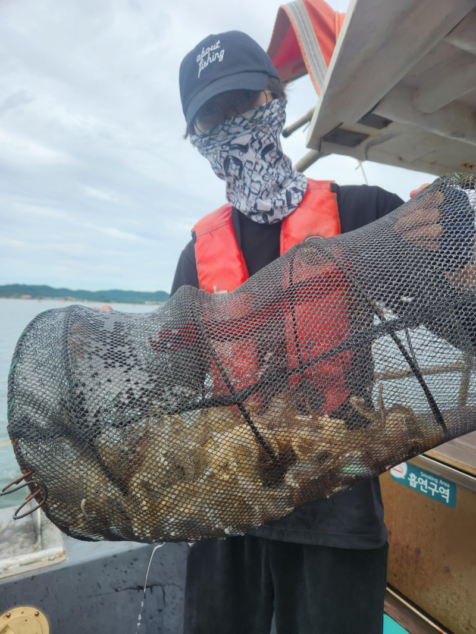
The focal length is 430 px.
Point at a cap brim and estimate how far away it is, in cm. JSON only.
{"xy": [225, 87], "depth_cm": 86.2}
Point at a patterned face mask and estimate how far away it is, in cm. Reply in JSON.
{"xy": [255, 165], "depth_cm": 91.5}
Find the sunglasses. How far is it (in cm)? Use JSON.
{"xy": [241, 105], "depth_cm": 90.1}
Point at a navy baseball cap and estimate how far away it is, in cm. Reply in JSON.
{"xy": [222, 69], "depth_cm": 89.2}
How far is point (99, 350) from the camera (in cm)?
53.2
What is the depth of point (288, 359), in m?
0.520
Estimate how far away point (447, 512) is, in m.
0.922
